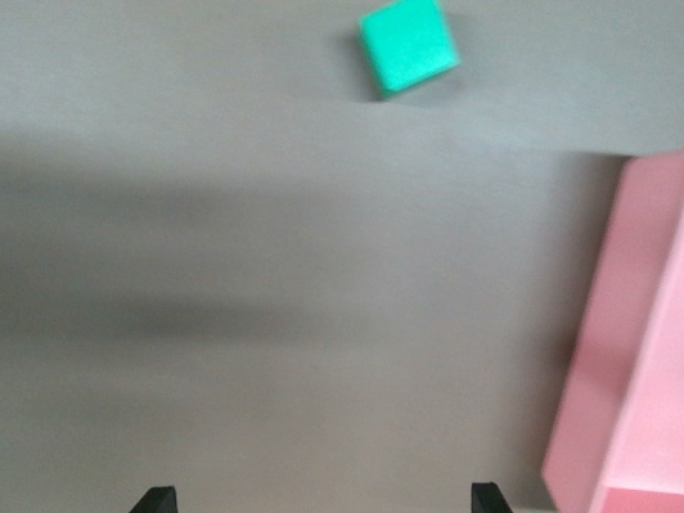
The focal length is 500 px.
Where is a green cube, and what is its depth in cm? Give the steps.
Pixel: (408, 39)
Opposite edges: (370, 58), (446, 27)
Size in the image = sqrt((446 - 370)^2 + (58 - 27)^2) = 82 px
Physical size: about 5.2 cm
Depth = focal length * physical size / size in the image = 500 * 5.2 / 82 = 31.7 cm
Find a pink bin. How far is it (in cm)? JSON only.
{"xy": [656, 462], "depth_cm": 47.9}
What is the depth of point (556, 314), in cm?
42.9
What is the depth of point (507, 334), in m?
0.433
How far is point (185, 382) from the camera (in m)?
0.434
